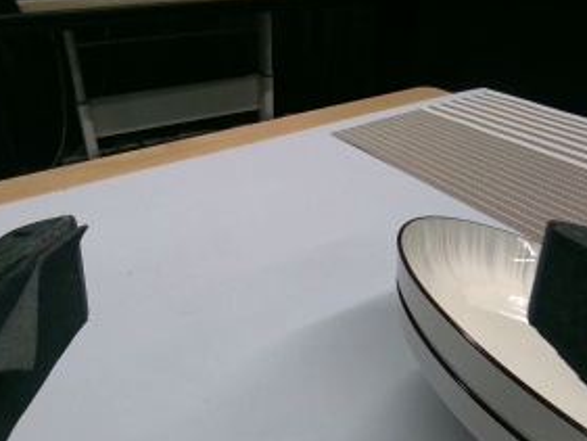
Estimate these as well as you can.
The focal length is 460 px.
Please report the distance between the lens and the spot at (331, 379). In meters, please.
0.245 meters
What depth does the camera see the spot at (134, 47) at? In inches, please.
62.0 inches
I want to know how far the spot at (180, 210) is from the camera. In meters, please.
0.387 meters
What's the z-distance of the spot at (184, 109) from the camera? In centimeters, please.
176.8 centimeters
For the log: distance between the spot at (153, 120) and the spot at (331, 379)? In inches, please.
64.9 inches
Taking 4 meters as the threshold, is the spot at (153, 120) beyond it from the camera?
nope
